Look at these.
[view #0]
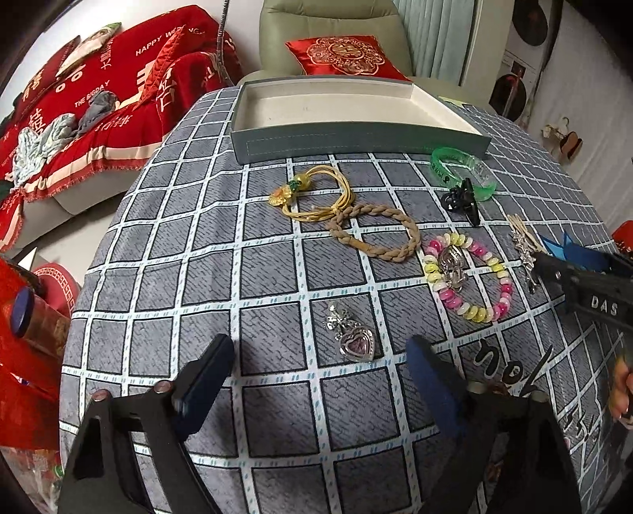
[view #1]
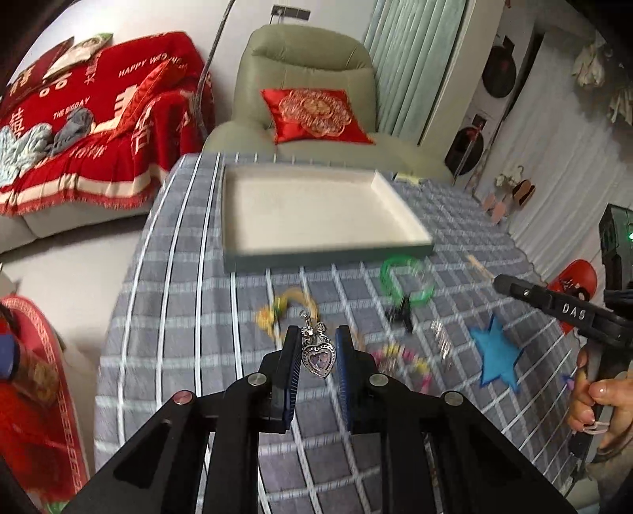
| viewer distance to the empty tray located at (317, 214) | 14.0 inches. |
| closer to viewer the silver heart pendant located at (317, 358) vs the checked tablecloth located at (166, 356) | The silver heart pendant. |
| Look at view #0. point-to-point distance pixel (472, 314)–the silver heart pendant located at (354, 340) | 2.9 inches. |
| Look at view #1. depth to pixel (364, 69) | 40.1 inches. |
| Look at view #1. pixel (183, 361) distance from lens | 7.3 inches. |
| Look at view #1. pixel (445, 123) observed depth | 42.6 inches. |
